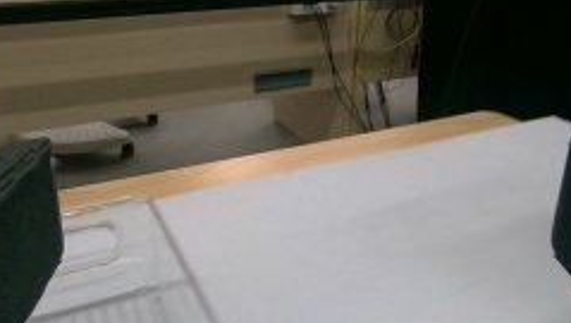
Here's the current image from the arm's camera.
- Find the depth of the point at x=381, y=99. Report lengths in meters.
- 1.937m from the camera.
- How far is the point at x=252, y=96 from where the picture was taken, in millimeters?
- The depth is 1694mm.
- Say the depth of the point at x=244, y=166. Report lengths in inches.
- The point at x=244, y=166 sits about 23.6in away.
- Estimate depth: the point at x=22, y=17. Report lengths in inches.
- 39.2in from the camera.
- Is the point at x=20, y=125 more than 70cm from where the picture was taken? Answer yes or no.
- Yes.
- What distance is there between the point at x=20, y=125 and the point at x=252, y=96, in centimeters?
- Somewhere around 70.6cm.
